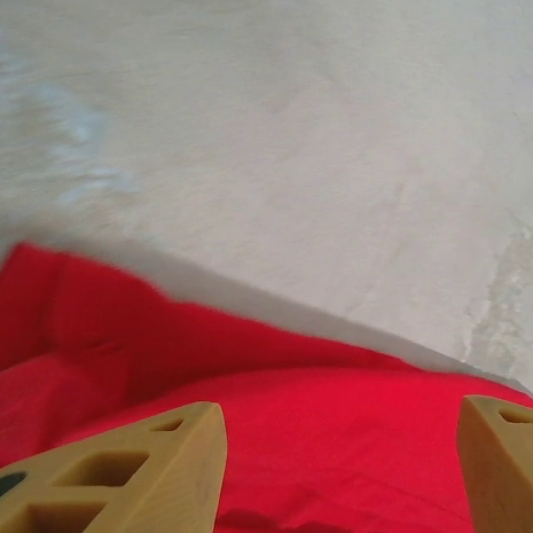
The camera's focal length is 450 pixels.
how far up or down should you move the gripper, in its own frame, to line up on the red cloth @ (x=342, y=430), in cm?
Down by 12 cm.
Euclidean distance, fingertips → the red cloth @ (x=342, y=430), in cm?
Approx. 16 cm.
